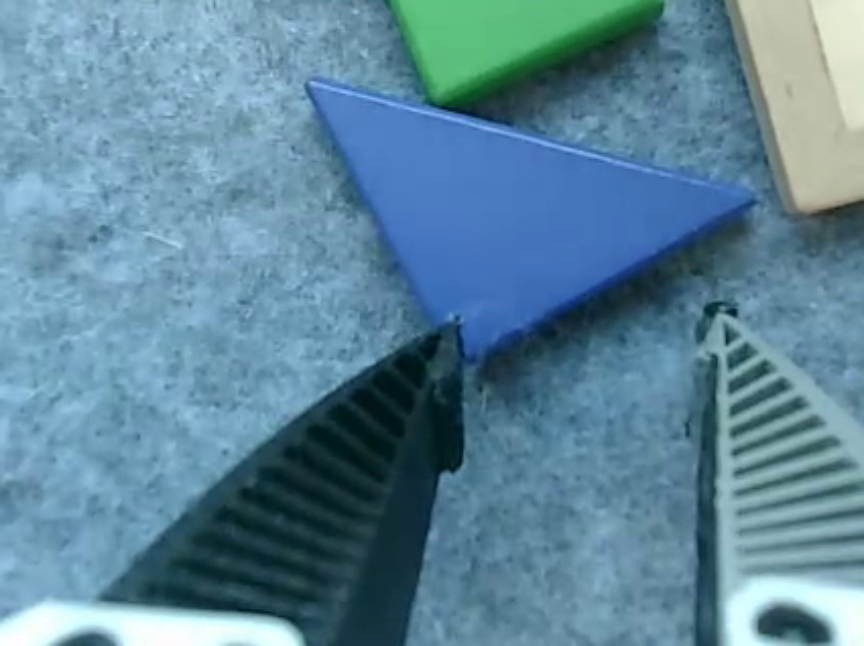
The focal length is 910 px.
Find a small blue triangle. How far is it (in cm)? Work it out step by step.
Position in the image: (507, 226)
Edges: (475, 355), (532, 135)
Size in the image = √((532 − 475)² + (355 − 135)²) = 227 px
Actual size ≈ 3.1 cm
Distance from the camera = focal length × actual size / size in the image = 910 × 3.1 / 227 = 12.4 cm
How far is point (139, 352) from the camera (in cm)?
13.6
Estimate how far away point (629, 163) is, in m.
0.123
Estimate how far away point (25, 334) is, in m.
0.137
